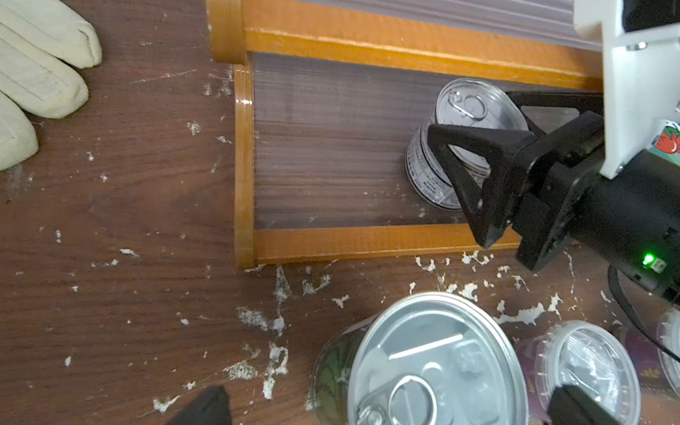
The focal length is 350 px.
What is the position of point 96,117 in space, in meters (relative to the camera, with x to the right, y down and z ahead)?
(-0.167, -0.063, 0.271)

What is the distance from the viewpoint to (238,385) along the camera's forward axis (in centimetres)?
23.0

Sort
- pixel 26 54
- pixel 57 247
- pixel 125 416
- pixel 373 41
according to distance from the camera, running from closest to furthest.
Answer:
pixel 373 41 → pixel 125 416 → pixel 57 247 → pixel 26 54

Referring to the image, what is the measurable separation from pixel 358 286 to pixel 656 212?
183 mm

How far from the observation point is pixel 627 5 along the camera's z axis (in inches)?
4.88

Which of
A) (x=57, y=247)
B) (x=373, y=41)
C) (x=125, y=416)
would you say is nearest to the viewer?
(x=373, y=41)

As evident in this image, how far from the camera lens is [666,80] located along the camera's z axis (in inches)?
5.10

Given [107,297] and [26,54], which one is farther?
[26,54]

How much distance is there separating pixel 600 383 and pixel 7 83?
0.42m

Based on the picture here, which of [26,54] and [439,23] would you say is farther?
[26,54]

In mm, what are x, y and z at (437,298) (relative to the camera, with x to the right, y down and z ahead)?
(42, 34, 147)

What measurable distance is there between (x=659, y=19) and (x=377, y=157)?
0.20 m

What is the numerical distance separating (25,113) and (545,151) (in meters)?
0.32

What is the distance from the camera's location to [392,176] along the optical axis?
0.30m

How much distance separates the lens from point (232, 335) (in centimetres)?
23.8

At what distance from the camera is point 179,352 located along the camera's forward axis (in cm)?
23.1

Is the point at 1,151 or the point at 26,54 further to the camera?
the point at 26,54

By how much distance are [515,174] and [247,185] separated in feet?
0.51

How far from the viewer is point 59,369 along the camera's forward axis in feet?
0.72

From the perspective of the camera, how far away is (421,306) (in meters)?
0.14

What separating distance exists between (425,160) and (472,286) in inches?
4.10

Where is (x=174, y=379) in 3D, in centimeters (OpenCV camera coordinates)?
(-9.5, 9.1, 22.6)

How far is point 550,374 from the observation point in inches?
7.98
